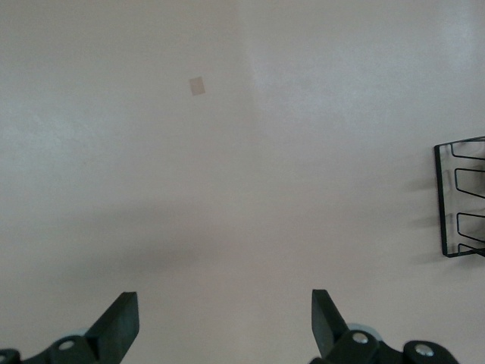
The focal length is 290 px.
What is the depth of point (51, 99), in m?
0.527
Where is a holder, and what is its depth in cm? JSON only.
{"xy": [458, 197], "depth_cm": 57.1}
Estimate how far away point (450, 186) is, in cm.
56.7
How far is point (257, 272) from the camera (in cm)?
58.4
